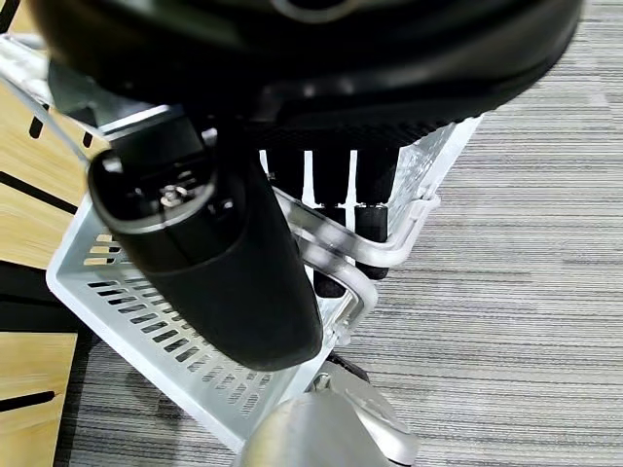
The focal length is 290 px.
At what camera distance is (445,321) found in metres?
0.59

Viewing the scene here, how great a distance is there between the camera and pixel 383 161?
99 millimetres

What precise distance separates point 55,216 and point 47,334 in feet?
0.65

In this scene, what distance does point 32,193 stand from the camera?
456 mm

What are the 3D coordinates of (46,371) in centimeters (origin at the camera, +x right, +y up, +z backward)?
(-44.7, -21.7, -49.3)

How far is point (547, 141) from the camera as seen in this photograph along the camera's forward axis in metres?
0.70

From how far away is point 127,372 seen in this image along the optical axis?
606 millimetres

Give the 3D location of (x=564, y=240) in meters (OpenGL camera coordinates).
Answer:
(0.540, 0.005, -0.626)

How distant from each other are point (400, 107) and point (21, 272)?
597mm

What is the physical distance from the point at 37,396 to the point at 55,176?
0.36 m

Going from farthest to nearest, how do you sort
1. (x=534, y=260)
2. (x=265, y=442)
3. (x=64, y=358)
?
(x=534, y=260) → (x=64, y=358) → (x=265, y=442)

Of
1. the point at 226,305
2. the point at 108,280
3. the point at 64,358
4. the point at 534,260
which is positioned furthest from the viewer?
the point at 534,260

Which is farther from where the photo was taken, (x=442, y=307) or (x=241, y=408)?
(x=442, y=307)

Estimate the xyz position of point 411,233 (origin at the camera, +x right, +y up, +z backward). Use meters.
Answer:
(0.047, 0.004, -0.138)

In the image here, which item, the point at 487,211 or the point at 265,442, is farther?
the point at 487,211

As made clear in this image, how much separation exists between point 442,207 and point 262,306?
67.7 centimetres

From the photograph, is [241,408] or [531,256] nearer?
[241,408]

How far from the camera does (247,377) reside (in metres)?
0.31

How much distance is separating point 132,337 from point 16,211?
31.6 cm

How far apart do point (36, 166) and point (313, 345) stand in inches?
23.14

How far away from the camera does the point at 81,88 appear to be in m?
0.05

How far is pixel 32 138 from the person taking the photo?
0.46 m

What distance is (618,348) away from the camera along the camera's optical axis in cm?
55.3
